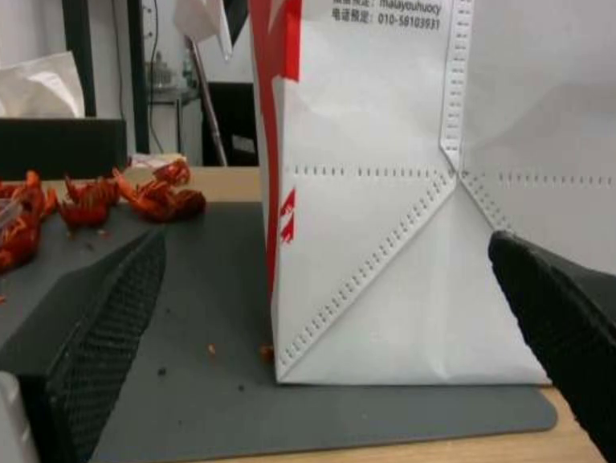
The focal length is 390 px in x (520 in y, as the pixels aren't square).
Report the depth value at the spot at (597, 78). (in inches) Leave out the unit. 8.2
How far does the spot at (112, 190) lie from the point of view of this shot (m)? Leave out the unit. 0.489
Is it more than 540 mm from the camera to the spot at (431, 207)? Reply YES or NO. NO
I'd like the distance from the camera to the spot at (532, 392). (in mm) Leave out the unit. 246
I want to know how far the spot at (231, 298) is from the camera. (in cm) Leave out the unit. 31.9
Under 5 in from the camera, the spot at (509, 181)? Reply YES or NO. NO
